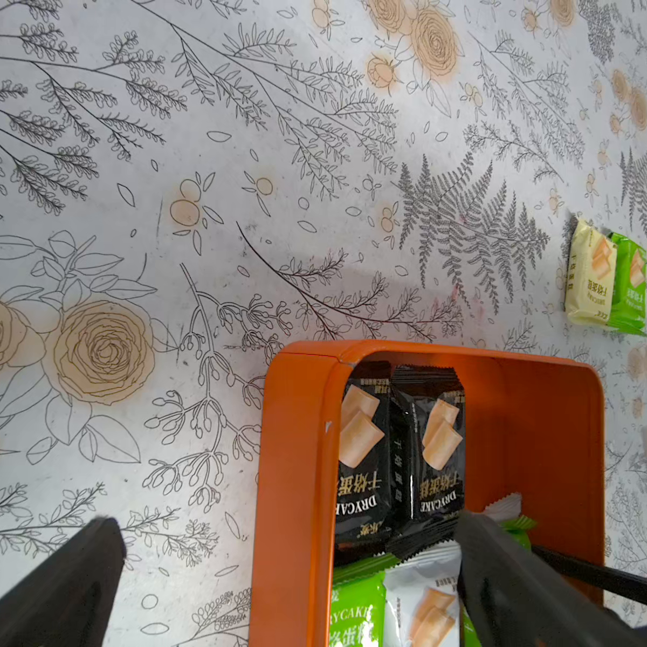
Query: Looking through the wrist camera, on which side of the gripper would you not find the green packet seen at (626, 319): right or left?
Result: Left
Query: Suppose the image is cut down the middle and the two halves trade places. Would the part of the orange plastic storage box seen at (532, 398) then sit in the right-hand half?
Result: No
